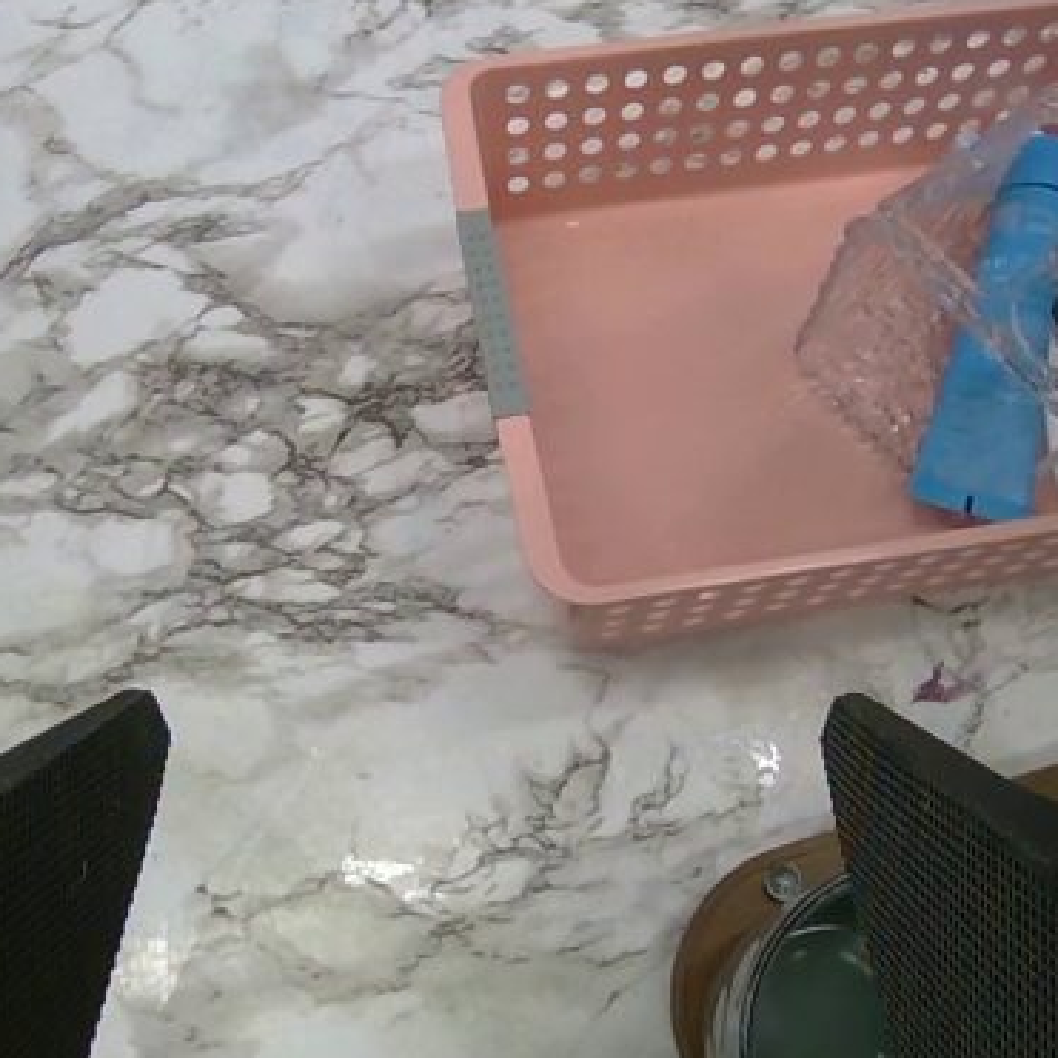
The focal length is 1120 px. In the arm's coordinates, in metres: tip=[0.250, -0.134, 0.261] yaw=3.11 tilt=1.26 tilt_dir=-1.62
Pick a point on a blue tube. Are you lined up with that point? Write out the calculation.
Blue tube: at (985, 434)
Where the gripper would land if lowered straight down: (501, 913)
Gap right in the image ~ 0.172 m
Gap up in the image ~ 0.161 m
Image right, in the arm's axes = (cos(yaw), sin(yaw)) = (cos(3.11), sin(3.11)) = (-1.000, 0.032)
Image up, in the arm's axes = (-sin(yaw), cos(yaw)) = (-0.032, -1.000)
Move = gap right * image right + gap up * image up = 0.172 * (-1.000, 0.032) + 0.161 * (-0.032, -1.000) = (-0.177, -0.155) m
New position = tip + move = (0.250, -0.134) + (-0.177, -0.155) = (0.073, -0.289) m
Distance to move = sqrt((-0.177)**2 + (-0.155)**2) = 0.235 m
Lined up (within 0.02 m)? 0.235 >= 0.02, so no
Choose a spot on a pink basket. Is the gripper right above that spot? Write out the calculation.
Pink basket: at (657, 192)
Where the gripper would land if lowered straight down: (501, 913)
Gap right in the image ~ 0.063 m
Gap up in the image ~ 0.290 m
Image right, in the arm's axes = (cos(yaw), sin(yaw)) = (cos(3.11), sin(3.11)) = (-1.000, 0.032)
Image up, in the arm's axes = (-sin(yaw), cos(yaw)) = (-0.032, -1.000)
Move = gap right * image right + gap up * image up = 0.063 * (-1.000, 0.032) + 0.290 * (-0.032, -1.000) = (-0.072, -0.288) m
New position = tip + move = (0.250, -0.134) + (-0.072, -0.288) = (0.178, -0.422) m
Distance to move = sqrt((-0.072)**2 + (-0.288)**2) = 0.297 m
Lined up (within 0.02 m)? 0.297 >= 0.02, so no
